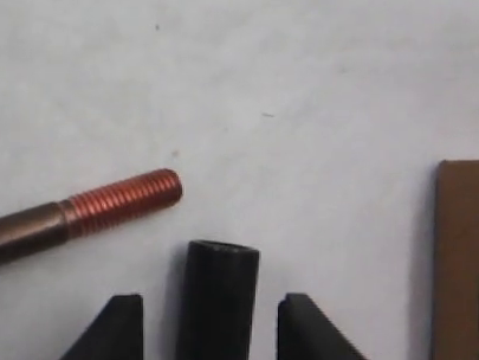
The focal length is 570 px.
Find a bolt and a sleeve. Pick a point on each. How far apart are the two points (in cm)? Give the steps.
Bolt: pixel (5, 244), depth ≈ 12.0 cm
Sleeve: pixel (217, 351), depth ≈ 13.3 cm
Difference across the image ≈ 5.1 cm
Depth difference = 13.3 - 12.0 = 1.3 cm
Total distance = √(difference across the image² + depth difference²) = √(5.1² + 1.3²) = 5.3 cm
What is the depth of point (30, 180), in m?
0.132
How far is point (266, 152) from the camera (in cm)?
16.0
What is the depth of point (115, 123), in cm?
14.1
